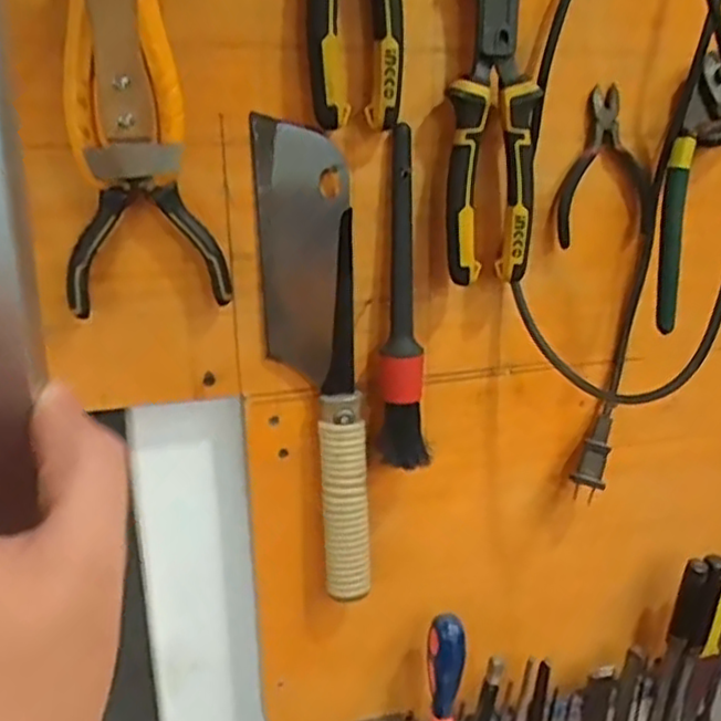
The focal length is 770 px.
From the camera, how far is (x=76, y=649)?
0.229 meters

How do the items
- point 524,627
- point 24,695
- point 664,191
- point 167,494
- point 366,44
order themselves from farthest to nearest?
point 524,627
point 167,494
point 664,191
point 366,44
point 24,695

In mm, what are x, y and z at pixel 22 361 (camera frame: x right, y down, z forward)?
(-107, 0, 254)

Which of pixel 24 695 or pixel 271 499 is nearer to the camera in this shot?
pixel 24 695

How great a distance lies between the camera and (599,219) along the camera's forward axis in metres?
0.543

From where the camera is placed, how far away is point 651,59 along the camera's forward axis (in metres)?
0.501

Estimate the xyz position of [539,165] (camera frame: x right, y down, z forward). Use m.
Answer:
(0.121, -0.133, 0.511)

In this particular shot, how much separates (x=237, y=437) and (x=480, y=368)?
18.1 cm

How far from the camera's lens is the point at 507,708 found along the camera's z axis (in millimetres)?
660

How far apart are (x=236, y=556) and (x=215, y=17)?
0.386 meters

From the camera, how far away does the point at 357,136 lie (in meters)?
0.476

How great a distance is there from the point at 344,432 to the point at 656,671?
0.409 m

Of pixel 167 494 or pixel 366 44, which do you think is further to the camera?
pixel 167 494

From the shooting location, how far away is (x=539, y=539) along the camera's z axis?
0.643m

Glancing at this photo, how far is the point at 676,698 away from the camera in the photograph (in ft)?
2.285

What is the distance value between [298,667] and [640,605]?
30.8 centimetres

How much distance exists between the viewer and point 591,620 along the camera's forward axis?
0.676 m

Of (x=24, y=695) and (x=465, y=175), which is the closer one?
(x=24, y=695)

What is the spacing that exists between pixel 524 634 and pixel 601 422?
0.666 feet

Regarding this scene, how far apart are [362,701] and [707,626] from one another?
0.969 ft

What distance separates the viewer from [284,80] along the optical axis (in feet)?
1.490

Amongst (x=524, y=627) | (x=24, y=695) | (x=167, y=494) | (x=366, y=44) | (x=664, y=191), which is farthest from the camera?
(x=524, y=627)

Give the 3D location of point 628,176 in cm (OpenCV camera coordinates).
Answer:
(19.2, -13.1, 53.3)
